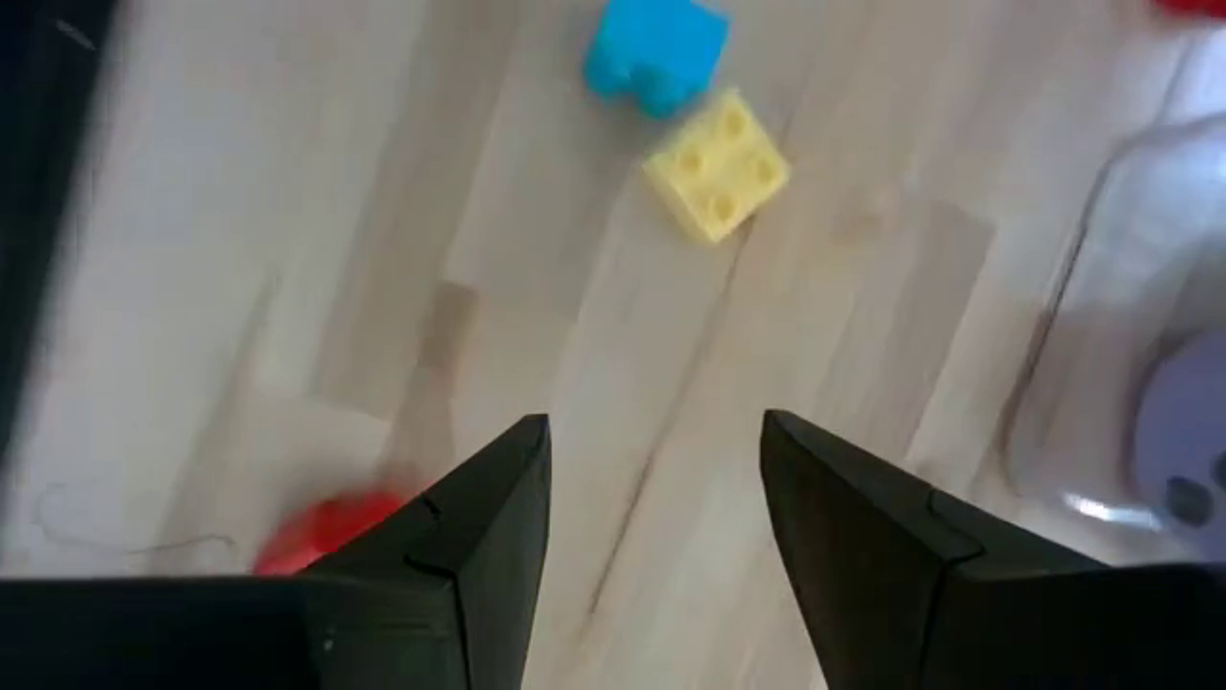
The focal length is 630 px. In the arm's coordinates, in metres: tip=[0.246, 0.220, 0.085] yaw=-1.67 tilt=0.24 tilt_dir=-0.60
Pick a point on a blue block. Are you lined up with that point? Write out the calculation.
Blue block: pixel (658, 45)
Going straight down, the gripper lands at: (609, 356)
Gap right in the image ≈ 0.008 m
Gap up in the image ≈ 0.086 m
Image right, in the arm's axes = (cos(yaw), sin(yaw)) = (cos(-1.67), sin(-1.67)) = (-0.099, -0.995)
Image up, in the arm's axes = (-sin(yaw), cos(yaw)) = (0.995, -0.099)
Move = gap right × image right + gap up × image up = 0.008 × (-0.099, -0.995) + 0.086 × (0.995, -0.099) = (0.085, -0.016) m
New position = tip + move = (0.246, 0.220) + (0.085, -0.016) = (0.331, 0.204) m
Distance to move = √(0.085² + (-0.016)²) = 0.086 m
Lined up (within 0.02 m)? 0.086 ≥ 0.02, so no
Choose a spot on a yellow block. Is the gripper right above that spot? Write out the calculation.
Yellow block: pixel (717, 171)
Going straight down, the gripper lands at: (609, 356)
Gap right in the image ≈ 0.030 m
Gap up in the image ≈ 0.056 m
Image right, in the arm's axes = (cos(yaw), sin(yaw)) = (cos(-1.67), sin(-1.67)) = (-0.099, -0.995)
Image up, in the arm's axes = (-sin(yaw), cos(yaw)) = (0.995, -0.099)
Move = gap right × image right + gap up × image up = 0.030 × (-0.099, -0.995) + 0.056 × (0.995, -0.099) = (0.053, -0.035) m
New position = tip + move = (0.246, 0.220) + (0.053, -0.035) = (0.299, 0.185) m
Distance to move = √(0.053² + (-0.035)²) = 0.064 m
Lined up (within 0.02 m)? 0.064 ≥ 0.02, so no
